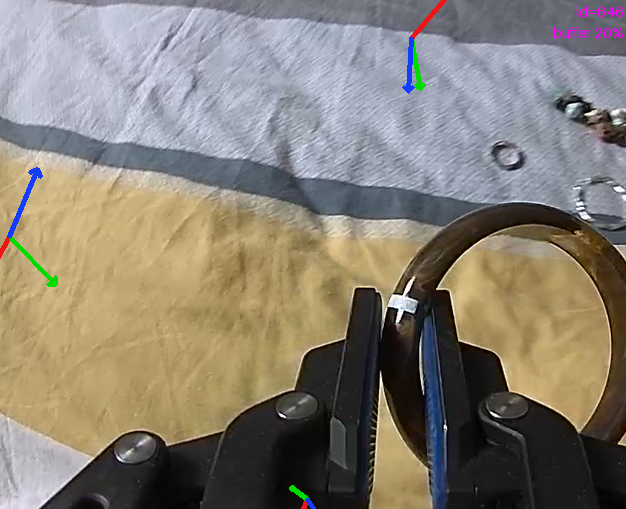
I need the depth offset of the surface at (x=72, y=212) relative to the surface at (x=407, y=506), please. About 9.4 cm
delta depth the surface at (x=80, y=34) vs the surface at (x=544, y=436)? About 35.6 cm
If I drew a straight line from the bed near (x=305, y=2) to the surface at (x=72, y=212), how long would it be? About 29.1 cm
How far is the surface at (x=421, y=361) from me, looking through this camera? About 10.6 cm
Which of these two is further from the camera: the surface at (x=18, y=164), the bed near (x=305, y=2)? The bed near (x=305, y=2)
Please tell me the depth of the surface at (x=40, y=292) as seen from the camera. About 27.5 cm
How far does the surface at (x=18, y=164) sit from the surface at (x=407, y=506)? About 32.7 cm
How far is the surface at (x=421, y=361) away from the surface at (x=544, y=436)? About 3.7 cm
